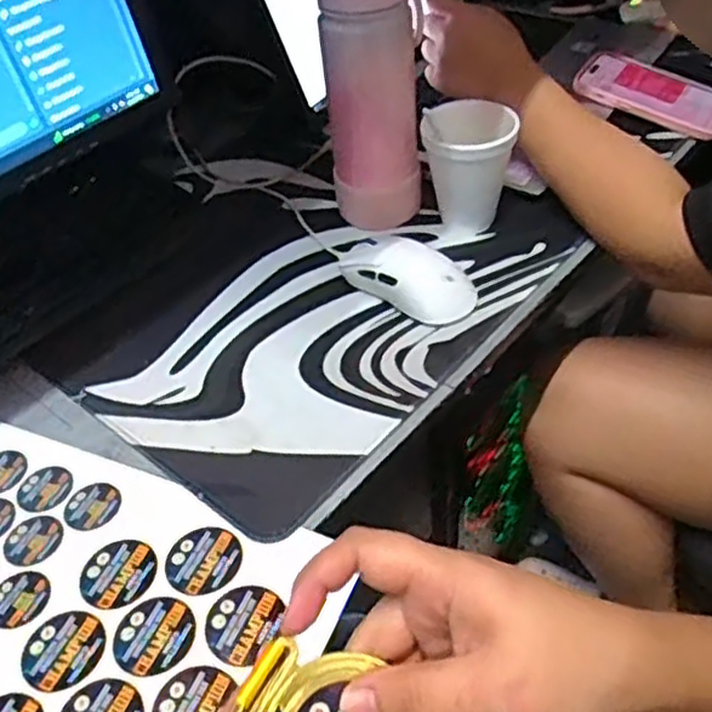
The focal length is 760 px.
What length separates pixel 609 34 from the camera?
2.975 ft

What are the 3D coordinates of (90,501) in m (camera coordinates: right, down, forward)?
(-0.175, 0.096, 0.501)

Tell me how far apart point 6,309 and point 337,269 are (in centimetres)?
27.3

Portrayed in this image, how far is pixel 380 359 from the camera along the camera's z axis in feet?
1.874

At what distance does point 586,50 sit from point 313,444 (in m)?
0.647

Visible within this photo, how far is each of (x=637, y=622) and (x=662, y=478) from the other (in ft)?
1.471

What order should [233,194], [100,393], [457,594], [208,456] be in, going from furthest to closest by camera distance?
[233,194]
[100,393]
[208,456]
[457,594]

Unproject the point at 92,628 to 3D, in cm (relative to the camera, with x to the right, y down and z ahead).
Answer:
(-15.1, 15.7, 43.8)

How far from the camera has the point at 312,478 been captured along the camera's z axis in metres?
0.497

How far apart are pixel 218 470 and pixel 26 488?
0.437 feet

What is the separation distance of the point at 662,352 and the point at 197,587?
19.93 inches

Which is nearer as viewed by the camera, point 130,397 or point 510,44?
point 130,397

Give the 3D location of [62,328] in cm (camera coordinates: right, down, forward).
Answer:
(-24.1, -2.3, 62.6)

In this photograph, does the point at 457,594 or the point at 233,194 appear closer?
the point at 457,594

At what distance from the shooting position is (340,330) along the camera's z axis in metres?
0.599

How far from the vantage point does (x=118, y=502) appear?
0.500 metres

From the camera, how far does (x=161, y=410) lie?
0.552 m

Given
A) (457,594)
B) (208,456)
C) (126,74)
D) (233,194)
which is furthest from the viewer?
(233,194)

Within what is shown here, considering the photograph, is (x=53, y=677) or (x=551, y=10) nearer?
(x=53, y=677)

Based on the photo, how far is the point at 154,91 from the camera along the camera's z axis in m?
0.681

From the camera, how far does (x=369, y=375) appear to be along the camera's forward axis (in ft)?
1.836

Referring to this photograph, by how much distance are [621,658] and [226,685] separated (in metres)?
0.222

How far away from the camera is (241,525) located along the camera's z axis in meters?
0.476
